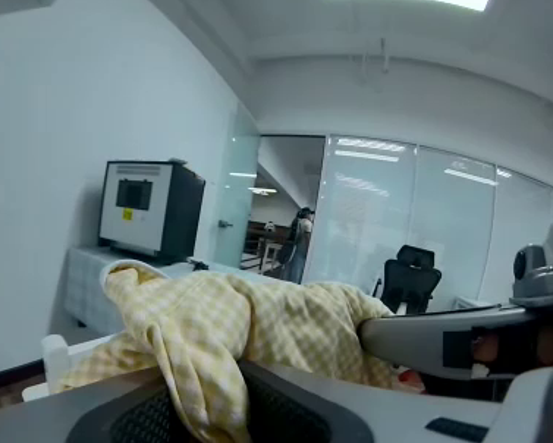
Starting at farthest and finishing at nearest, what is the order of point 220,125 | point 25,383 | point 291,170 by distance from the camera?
point 291,170
point 220,125
point 25,383

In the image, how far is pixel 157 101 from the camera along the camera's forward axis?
52.55 inches

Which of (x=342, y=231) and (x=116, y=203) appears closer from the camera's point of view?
(x=116, y=203)

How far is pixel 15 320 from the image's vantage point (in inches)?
20.15

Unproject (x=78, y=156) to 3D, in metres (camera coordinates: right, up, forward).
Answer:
(-0.990, 0.387, 0.847)

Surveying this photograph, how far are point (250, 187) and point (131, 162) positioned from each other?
2.11 metres

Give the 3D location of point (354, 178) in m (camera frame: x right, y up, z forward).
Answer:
(0.929, 0.517, 2.707)

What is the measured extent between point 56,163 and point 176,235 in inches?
28.62

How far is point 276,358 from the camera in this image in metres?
0.10

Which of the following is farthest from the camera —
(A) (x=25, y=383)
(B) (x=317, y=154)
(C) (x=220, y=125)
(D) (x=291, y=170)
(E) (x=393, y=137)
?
(D) (x=291, y=170)

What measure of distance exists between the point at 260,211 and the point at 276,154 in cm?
100.3

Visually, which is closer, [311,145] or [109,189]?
[109,189]

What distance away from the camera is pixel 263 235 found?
352.8 centimetres

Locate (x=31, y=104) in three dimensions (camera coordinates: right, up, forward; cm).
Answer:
(-103.8, 60.2, 56.8)

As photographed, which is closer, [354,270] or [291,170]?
[354,270]

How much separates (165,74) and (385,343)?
1881 mm

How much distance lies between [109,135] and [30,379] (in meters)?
1.49

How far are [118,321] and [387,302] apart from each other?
2.28 metres

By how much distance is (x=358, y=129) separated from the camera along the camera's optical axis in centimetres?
267.9

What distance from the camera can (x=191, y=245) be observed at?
1.18m

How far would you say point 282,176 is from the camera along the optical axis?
3.51 meters

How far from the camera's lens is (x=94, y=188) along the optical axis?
3.162ft

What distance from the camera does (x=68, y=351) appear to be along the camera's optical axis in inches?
5.71
